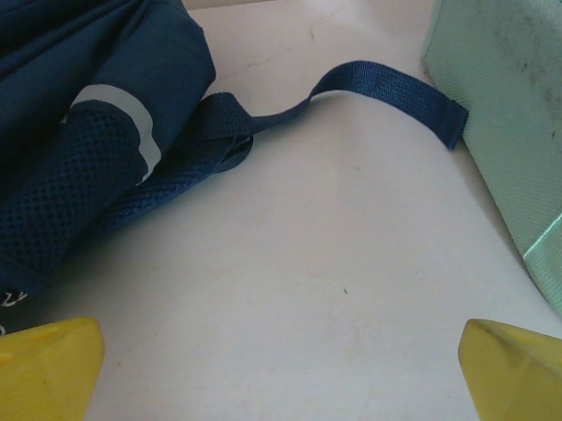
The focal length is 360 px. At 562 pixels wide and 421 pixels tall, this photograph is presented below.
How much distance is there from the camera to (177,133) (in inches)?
7.33

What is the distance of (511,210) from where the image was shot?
0.168 m

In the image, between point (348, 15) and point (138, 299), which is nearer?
point (138, 299)

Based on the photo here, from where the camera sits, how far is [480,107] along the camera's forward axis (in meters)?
0.191

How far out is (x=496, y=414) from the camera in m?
0.081

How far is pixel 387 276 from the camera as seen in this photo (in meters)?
0.167

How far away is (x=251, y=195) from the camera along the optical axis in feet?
0.677

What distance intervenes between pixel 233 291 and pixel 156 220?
0.218ft

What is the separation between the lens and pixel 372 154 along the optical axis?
0.216 m

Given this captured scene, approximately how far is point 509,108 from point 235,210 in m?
0.144

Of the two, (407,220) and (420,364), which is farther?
(407,220)

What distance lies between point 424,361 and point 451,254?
0.175ft

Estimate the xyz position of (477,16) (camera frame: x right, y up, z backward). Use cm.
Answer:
(10.4, 10.3, -19.0)

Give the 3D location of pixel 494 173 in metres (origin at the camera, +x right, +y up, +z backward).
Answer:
(0.107, 0.019, -0.181)

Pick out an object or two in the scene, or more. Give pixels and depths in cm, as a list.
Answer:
- bag (77,110): 15.0 cm

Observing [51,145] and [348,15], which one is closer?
[51,145]

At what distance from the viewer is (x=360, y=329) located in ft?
0.506

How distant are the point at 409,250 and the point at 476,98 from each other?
94 mm
